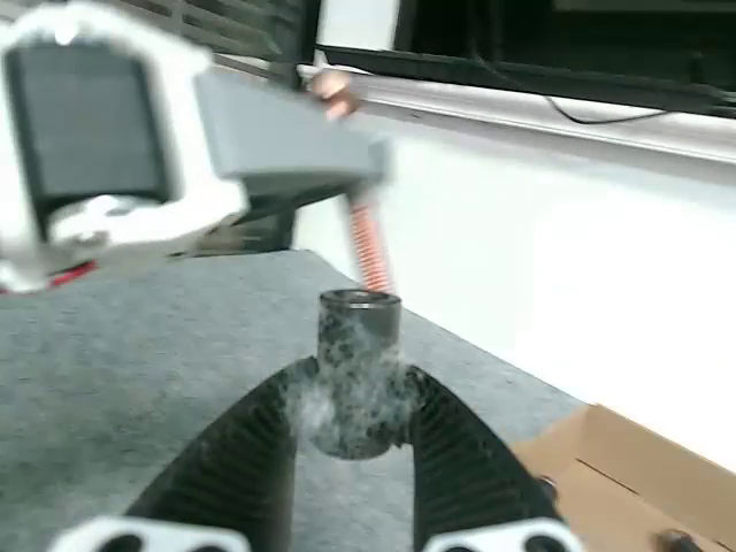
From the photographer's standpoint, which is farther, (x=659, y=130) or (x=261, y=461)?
(x=659, y=130)

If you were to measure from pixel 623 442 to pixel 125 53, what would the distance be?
390mm

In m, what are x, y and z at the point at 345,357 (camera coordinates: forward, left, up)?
(0.110, 0.008, -0.017)

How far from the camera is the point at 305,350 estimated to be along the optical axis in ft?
1.593

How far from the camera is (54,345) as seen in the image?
16.77 inches

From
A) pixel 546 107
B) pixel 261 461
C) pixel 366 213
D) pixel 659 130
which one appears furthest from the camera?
pixel 546 107

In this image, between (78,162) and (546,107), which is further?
(546,107)

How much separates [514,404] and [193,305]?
0.332 metres

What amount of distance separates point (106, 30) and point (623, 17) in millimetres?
468

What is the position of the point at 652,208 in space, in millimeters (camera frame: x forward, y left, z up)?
(448, -233, 58)

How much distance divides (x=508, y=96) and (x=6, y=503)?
490mm

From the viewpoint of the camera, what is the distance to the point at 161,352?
17.44 inches

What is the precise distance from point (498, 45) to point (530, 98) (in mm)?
89

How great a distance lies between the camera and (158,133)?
112 millimetres

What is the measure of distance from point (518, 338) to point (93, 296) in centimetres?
43.6

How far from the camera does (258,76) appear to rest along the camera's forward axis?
2.282ft

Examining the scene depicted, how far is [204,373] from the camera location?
16.57 inches

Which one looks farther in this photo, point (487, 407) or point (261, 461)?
point (487, 407)

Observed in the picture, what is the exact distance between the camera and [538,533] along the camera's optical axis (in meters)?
0.074

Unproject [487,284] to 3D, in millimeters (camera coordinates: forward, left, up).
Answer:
(571, -116, -9)

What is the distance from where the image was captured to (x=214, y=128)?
113 mm

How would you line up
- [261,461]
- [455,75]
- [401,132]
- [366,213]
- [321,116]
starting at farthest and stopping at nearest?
[401,132] > [455,75] > [366,213] > [321,116] > [261,461]

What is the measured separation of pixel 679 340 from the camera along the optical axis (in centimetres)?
44.3
